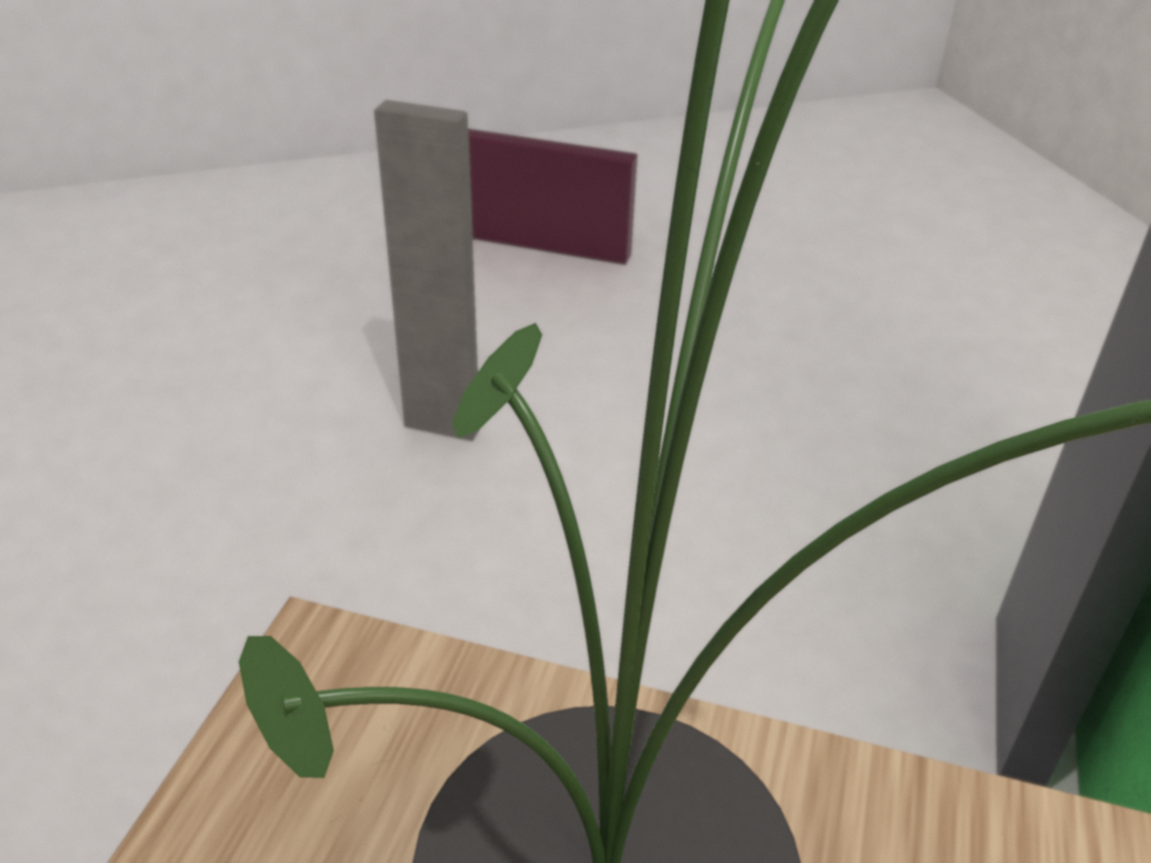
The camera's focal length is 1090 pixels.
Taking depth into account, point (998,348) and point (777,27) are 126 centimetres apart.
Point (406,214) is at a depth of 164 centimetres.
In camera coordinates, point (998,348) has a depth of 215 centimetres.
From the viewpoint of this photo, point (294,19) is 254 centimetres away.
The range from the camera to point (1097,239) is 251 centimetres.
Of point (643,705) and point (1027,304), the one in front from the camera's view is point (643,705).
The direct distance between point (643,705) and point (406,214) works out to 126 centimetres.
